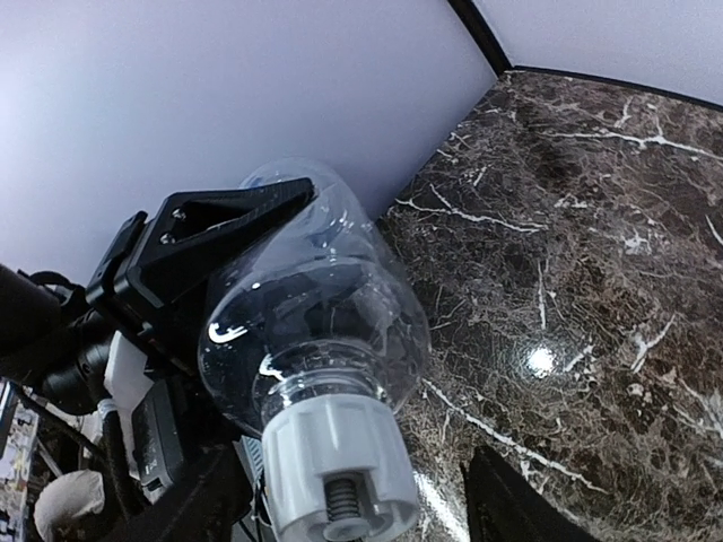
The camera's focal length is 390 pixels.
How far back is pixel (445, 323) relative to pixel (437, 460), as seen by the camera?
9cm.
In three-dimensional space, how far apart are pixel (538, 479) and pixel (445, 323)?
22cm.
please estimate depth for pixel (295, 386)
8cm.
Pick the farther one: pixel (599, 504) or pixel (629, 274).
Pixel (629, 274).
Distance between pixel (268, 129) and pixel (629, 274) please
53cm.
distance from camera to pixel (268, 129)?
57cm.
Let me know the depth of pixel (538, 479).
30cm.
